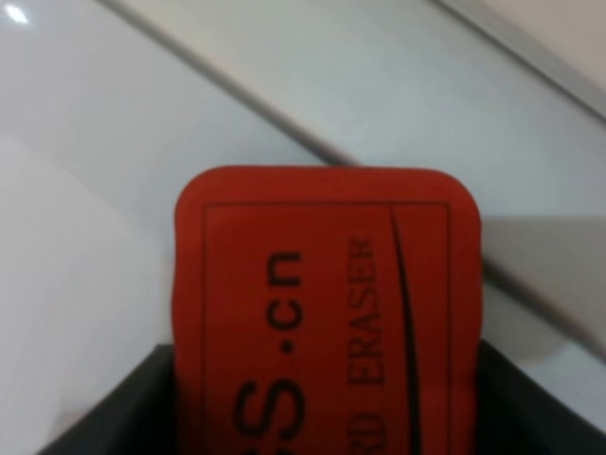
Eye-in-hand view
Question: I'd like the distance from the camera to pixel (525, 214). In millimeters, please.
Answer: 125 millimetres

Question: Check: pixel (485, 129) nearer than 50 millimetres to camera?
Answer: no

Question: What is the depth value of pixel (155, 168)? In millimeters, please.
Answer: 122 millimetres

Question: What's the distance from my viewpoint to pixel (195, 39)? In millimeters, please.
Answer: 122 millimetres

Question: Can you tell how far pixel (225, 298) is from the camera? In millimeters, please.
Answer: 106 millimetres

